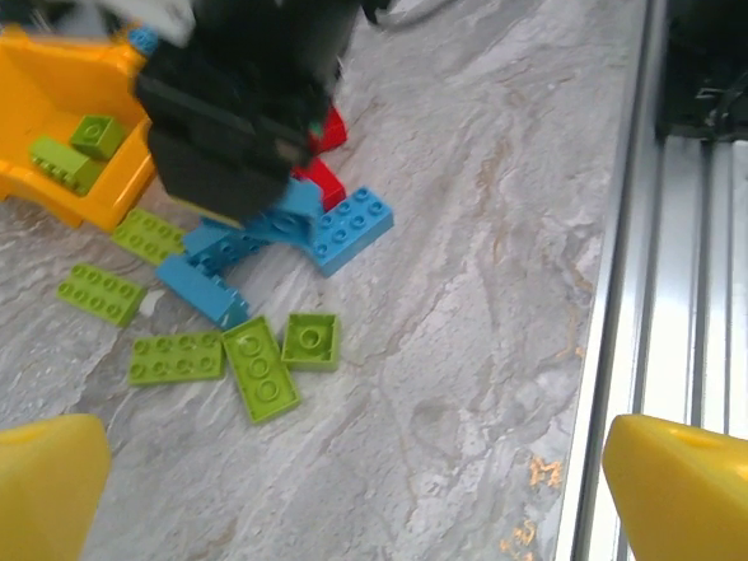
Q: Are my finger tips less than 80 cm off from the small green brick seen at (65, 166)?
A: Yep
Q: Check the distance from my fingertips to the lime green lego seen at (269, 389). In centimeters, please.
A: ~22.5 cm
